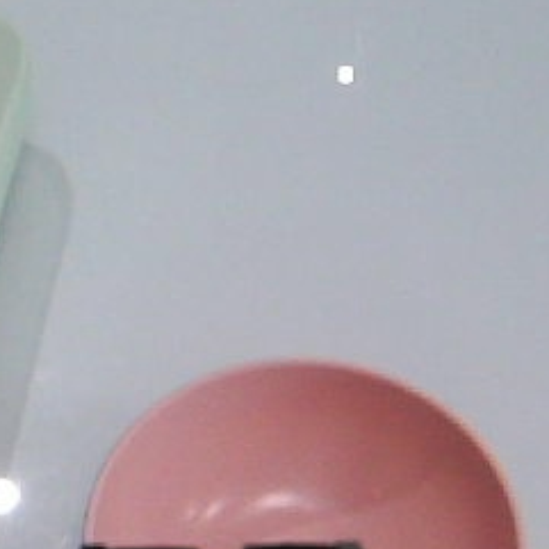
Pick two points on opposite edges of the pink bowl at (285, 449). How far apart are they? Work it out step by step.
True size ≈ 12.9 cm
Edges: (121, 441), (517, 548)
Apparent size = sqrt((517 - 121)^2 + (548 - 441)^2) = 410 px
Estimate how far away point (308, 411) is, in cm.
39.2
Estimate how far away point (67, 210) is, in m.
0.53
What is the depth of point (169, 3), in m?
0.64
